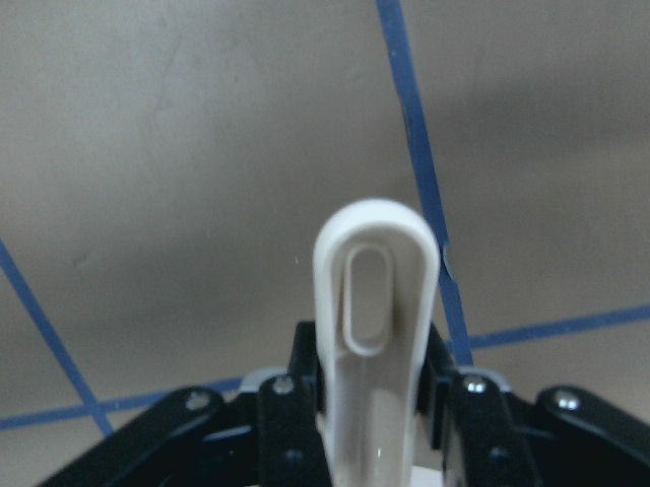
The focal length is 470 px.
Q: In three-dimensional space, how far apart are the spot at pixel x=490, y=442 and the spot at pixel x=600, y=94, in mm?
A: approx. 194 mm
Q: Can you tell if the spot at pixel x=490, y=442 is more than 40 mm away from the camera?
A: yes
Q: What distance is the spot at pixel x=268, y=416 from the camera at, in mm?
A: approx. 100 mm
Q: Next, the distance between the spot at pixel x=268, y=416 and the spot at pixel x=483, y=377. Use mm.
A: approx. 51 mm
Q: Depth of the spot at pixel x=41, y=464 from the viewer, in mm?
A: approx. 346 mm
